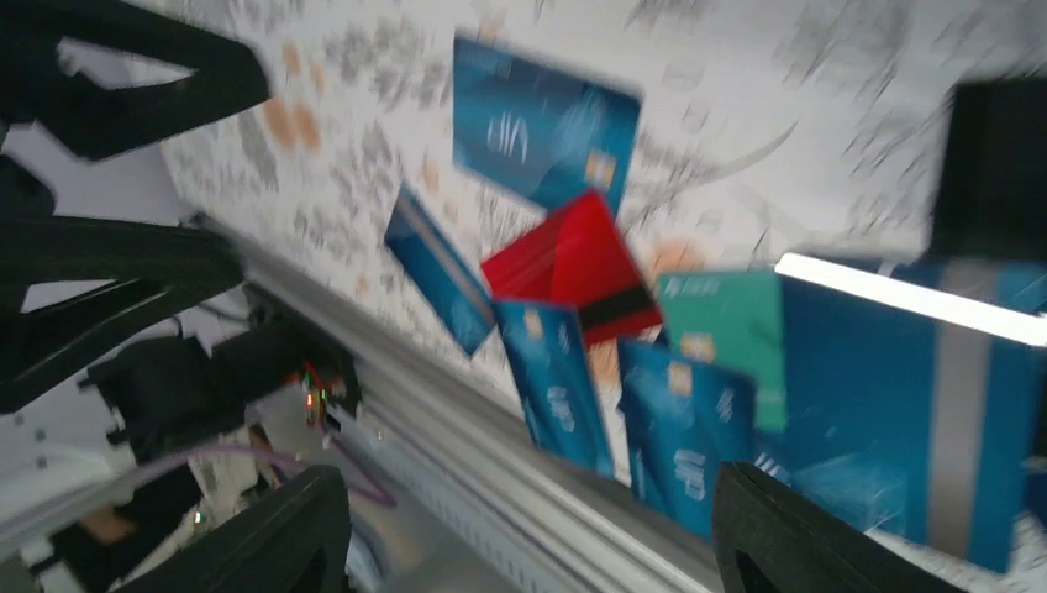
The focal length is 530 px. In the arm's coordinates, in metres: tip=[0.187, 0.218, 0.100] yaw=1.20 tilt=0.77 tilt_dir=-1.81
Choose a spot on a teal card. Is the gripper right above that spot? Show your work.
Teal card: pixel (722, 334)
Spot straight below the gripper: (766, 293)
Gap right in the image ~ -0.010 m
Gap up in the image ~ -0.019 m
Image right, in the arm's axes = (cos(yaw), sin(yaw)) = (cos(1.20), sin(1.20)) = (0.362, 0.932)
Image up, in the arm's axes = (-sin(yaw), cos(yaw)) = (-0.932, 0.362)
Move = gap right * image right + gap up * image up = -0.010 * (0.362, 0.932) + (-0.019) * (-0.932, 0.362) = (0.014, -0.016) m
Goal = tip + move = (0.187, 0.218) + (0.014, -0.016) = (0.201, 0.202) m
Distance to move = sqrt(0.014**2 + (-0.016)**2) = 0.021 m
Lined up (within 0.02 m)? 0.021 >= 0.02, so no
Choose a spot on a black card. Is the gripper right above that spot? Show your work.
Black card: pixel (995, 167)
Spot straight below the gripper: (766, 293)
Gap right in the image ~ 0.039 m
Gap up in the image ~ 0.044 m
Image right, in the arm's axes = (cos(yaw), sin(yaw)) = (cos(1.20), sin(1.20)) = (0.362, 0.932)
Image up, in the arm's axes = (-sin(yaw), cos(yaw)) = (-0.932, 0.362)
Move = gap right * image right + gap up * image up = 0.039 * (0.362, 0.932) + 0.044 * (-0.932, 0.362) = (-0.027, 0.052) m
Goal = tip + move = (0.187, 0.218) + (-0.027, 0.052) = (0.160, 0.270) m
Distance to move = sqrt((-0.027)**2 + 0.052**2) = 0.059 m
Lined up (within 0.02 m)? 0.059 >= 0.02, so no
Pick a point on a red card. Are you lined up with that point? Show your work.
Red card: pixel (574, 266)
Spot straight below the gripper: (766, 293)
Gap right in the image ~ -0.071 m
Gap up in the image ~ -0.015 m, ignoring height (the point only appears above the landing spot because of the viewpoint)
Image right, in the arm's axes = (cos(yaw), sin(yaw)) = (cos(1.20), sin(1.20)) = (0.362, 0.932)
Image up, in the arm's axes = (-sin(yaw), cos(yaw)) = (-0.932, 0.362)
Move = gap right * image right + gap up * image up = -0.071 * (0.362, 0.932) + (-0.015) * (-0.932, 0.362) = (-0.012, -0.072) m
Goal = tip + move = (0.187, 0.218) + (-0.012, -0.072) = (0.175, 0.146) m
Distance to move = sqrt((-0.012)**2 + (-0.072)**2) = 0.073 m
Lined up (within 0.02 m)? 0.073 >= 0.02, so no
